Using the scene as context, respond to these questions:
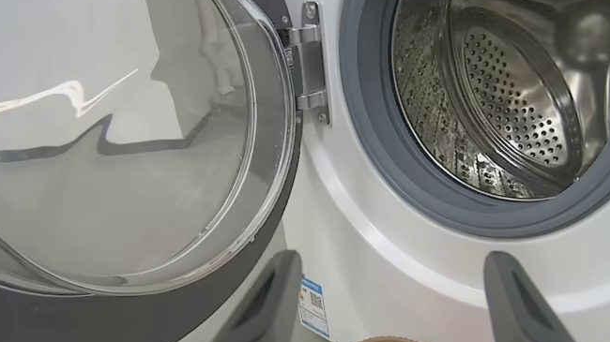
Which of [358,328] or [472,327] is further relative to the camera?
[358,328]

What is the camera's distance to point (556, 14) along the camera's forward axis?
0.62 meters

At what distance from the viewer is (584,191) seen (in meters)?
0.36

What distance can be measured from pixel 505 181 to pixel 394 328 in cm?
30.3

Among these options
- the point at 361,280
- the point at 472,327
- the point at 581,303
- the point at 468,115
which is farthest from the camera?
the point at 468,115

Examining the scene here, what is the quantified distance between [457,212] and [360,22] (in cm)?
22.4

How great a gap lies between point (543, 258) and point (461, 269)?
100mm

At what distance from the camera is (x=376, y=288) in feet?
1.91

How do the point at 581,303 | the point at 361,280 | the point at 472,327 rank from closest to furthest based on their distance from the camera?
the point at 581,303, the point at 472,327, the point at 361,280

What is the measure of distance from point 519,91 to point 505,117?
4.9 centimetres

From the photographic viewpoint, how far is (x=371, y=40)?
50.4 cm

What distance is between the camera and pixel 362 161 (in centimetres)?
55.0

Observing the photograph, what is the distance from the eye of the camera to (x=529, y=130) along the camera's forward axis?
705 mm

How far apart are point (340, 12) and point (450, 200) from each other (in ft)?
0.77

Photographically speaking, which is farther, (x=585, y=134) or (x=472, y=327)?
(x=585, y=134)

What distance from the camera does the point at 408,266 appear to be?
0.53 metres

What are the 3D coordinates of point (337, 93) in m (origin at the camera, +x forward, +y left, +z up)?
(0.544, -0.038, 0.091)

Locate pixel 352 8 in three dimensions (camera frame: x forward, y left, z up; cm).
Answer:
(47.7, -4.9, 16.7)

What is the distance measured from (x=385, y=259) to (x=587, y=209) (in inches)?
9.72

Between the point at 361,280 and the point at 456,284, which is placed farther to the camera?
the point at 361,280

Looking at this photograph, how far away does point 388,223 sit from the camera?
55.1 cm

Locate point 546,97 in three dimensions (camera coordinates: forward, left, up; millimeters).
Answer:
(685, -379, 117)

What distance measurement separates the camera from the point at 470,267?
478mm
